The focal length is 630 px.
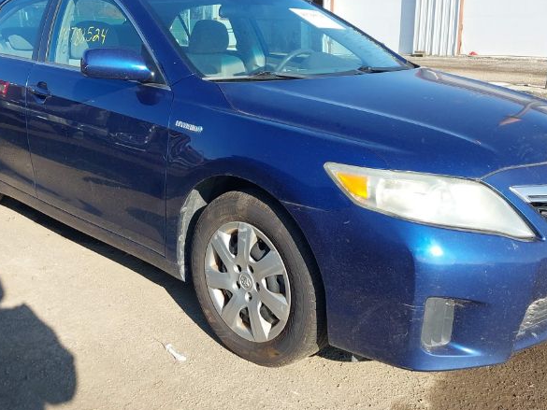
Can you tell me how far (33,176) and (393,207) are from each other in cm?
257

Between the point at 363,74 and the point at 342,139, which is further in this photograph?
the point at 363,74

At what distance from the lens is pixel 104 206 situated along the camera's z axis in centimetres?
339

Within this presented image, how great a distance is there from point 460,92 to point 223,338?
5.38ft

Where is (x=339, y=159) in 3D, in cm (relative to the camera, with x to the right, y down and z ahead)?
(25, -17, 235)

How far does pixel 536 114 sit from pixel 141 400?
2151mm

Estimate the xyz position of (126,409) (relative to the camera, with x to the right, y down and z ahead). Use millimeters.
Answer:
(-594, 829, 2583)

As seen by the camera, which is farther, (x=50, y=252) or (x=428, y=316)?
(x=50, y=252)

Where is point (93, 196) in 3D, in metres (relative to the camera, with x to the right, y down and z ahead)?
(-0.98, -0.05, 3.45)

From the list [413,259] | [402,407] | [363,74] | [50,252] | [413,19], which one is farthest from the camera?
[413,19]

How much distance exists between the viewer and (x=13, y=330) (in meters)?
3.19

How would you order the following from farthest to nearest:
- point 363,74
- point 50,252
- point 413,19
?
point 413,19, point 50,252, point 363,74

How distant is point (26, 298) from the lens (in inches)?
139

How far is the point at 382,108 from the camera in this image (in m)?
2.66

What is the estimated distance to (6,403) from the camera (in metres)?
2.60

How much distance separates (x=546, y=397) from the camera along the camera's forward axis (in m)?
2.64

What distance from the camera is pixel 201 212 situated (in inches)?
115

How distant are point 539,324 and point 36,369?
2137 mm

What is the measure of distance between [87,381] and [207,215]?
88cm

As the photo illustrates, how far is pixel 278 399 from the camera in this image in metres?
2.65

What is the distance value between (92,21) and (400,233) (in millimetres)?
2334

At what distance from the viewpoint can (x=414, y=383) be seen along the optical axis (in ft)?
9.14

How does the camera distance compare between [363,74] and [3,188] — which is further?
[3,188]
